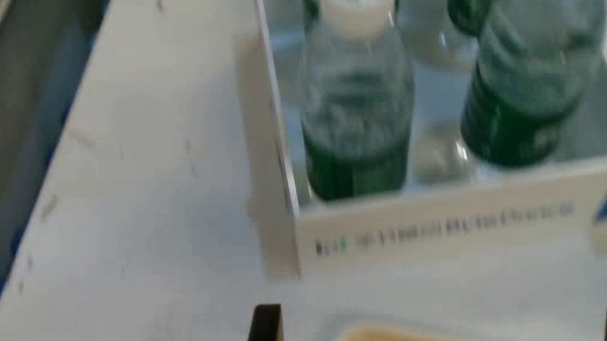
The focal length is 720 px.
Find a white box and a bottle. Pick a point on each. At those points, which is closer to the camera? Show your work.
White box: pixel (601, 186), depth ≈ 39.6 cm
Bottle: pixel (356, 65), depth ≈ 32.9 cm
Compare the depths: 32.9 < 39.6
Closer to the camera: bottle
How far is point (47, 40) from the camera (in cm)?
91.5
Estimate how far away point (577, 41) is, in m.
0.348
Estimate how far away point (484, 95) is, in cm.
39.8
